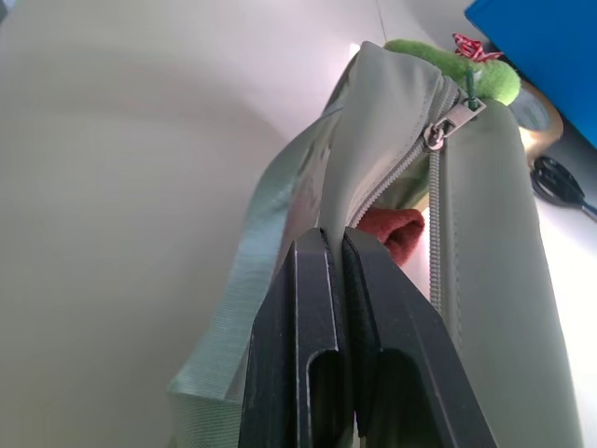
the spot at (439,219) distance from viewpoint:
4 inches.
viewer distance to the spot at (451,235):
4 inches.
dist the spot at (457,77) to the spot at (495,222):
3 inches.
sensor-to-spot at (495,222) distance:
4 inches.
